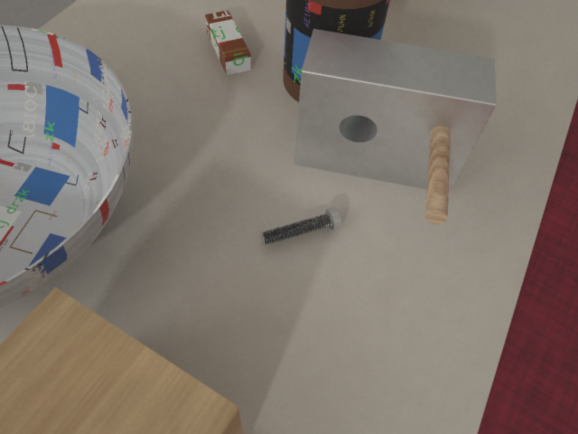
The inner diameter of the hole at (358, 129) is 2.1 centimetres.
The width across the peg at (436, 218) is 1.0 centimetres.
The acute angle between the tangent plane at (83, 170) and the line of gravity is 47°.
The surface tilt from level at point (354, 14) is 90°.
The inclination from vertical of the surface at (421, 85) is 90°.
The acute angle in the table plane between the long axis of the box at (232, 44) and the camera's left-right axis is 69°.
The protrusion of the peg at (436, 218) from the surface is 5.5 centimetres.
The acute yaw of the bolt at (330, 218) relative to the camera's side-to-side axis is 20°.
